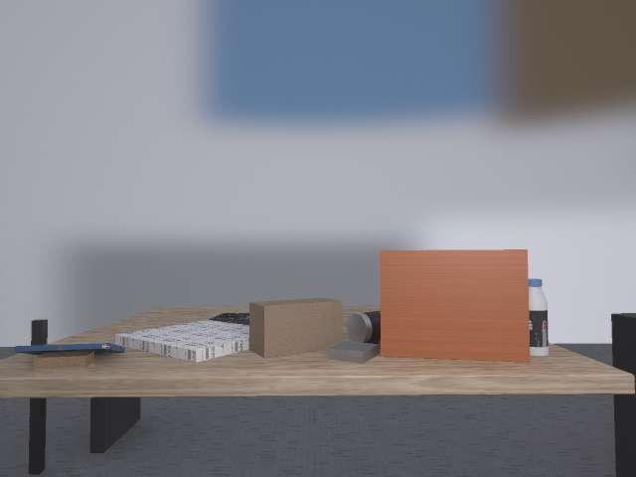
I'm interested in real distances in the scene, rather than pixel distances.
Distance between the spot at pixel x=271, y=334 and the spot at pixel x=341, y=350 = 12.6 cm
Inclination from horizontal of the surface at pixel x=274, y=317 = 90°
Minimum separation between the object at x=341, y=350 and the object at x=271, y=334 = 2.4 cm
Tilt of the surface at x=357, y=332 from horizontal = 90°
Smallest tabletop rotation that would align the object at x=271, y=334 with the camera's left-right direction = 30°
